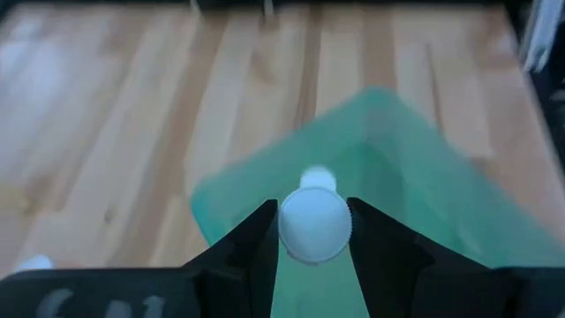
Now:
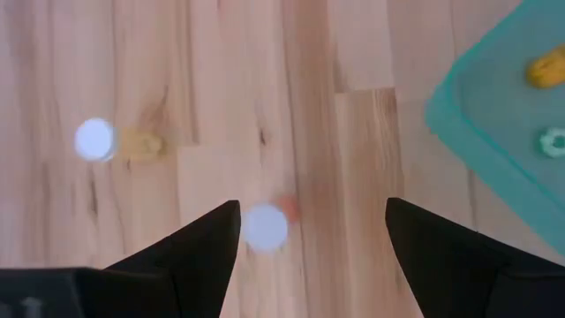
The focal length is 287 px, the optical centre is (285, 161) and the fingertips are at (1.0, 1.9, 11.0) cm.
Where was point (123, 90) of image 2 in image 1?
[27, 160]
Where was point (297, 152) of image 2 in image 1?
[127, 234]
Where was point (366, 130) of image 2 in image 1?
[184, 228]
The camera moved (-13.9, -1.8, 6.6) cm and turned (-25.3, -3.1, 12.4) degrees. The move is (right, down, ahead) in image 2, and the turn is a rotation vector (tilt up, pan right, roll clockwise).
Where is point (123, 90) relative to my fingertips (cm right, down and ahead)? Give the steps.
Match in image 1: (27, 160)
Lens distortion: small
With the camera's turn undone = (27, 160) rotated by (25.3, 3.1, -12.4) degrees = (32, 87)
Disparity in x = 32 − 123 = -91 px
Pixels from centre = 32 − 285 = -253 px
Depth = (focal length × move right − pixels from centre × move ahead) ÷ disparity = (287 × (-13.9) − (-253) × 6.6) ÷ (-91) = (-3989.3 − (-1669.8)) ÷ (-91) = -2319.5 ÷ (-91) = 25.5 cm
Right of the camera ≈ -14.6 cm
Down from the camera ≈ -6.4 cm
Offset = (right, down, depth) − fingertips = (-14.6, -6.4, 25.5) − (1.0, 1.9, 11.0) = (-15.6, -8.3, 14.5) cm
Would closing now pinch that exact spot? no
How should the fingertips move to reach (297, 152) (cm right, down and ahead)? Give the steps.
Match in image 1: (127, 234)
Lens distortion: small
With the camera's turn undone = (127, 234) rotated by (25.3, 3.1, -12.4) degrees = (157, 135)
Disparity in x = 157 − 297 = -140 px
Pixels from centre = 157 − 285 = -128 px
Depth = (focal length × move right − pixels from centre × move ahead) ÷ disparity = (287 × (-13.9) − (-128) × 6.6) ÷ (-140) = (-3989.3 − (-844.8)) ÷ (-140) = -3144.5 ÷ (-140) = 22.5 cm
Right of the camera = (x − centre x) × depth ÷ focal length = (297 − 285) × 22.5 ÷ 287 = 0.9 cm
Down from the camera = (y − centre y) × depth ÷ focal length = (152 − 161) × 22.5 ÷ 287 = -0.7 cm
Offset = (right, down, depth) − fingertips = (0.9, -0.7, 22.5) − (1.0, 1.9, 11.0) = (-0.1, -2.6, 11.5) cm
Would closing now pinch that exact spot? no
